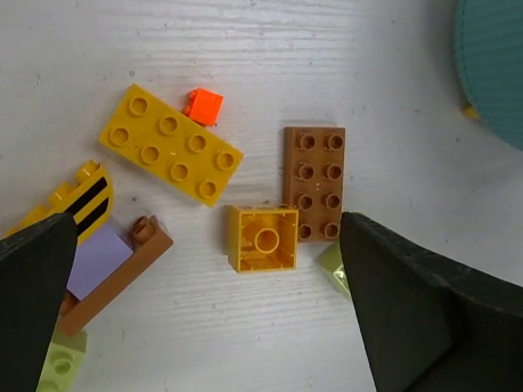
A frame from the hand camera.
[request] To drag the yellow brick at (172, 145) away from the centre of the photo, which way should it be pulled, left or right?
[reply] left
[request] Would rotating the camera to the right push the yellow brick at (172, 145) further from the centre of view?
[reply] yes
